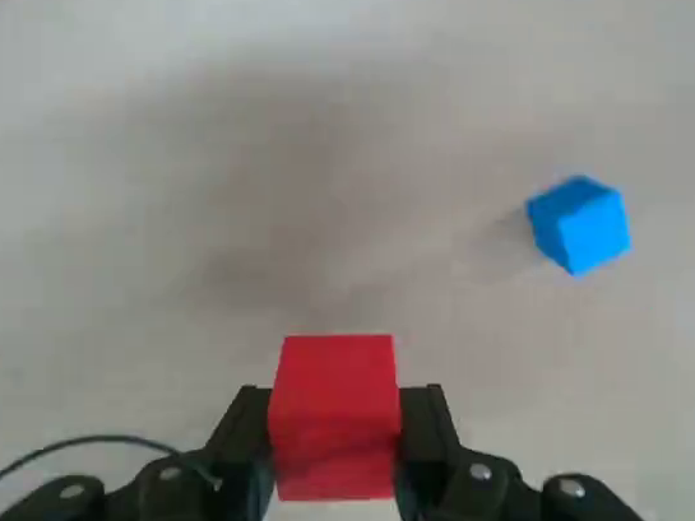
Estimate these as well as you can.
Operator: Of the two, the spot at (176,331) and the spot at (268,69), which is closest to the camera?
Robot: the spot at (268,69)
Operator: 0.096 m — is the blue magnetic block at (580,224) closer than that to the camera? Yes or no?
Robot: no
Operator: Is the spot at (142,442) farther from the camera than the spot at (82,117), or is it the other way around?
Robot: the spot at (142,442)
Operator: I'm wondering how far the spot at (82,117) is from the blue magnetic block at (580,224).
Robot: approximately 0.237 m
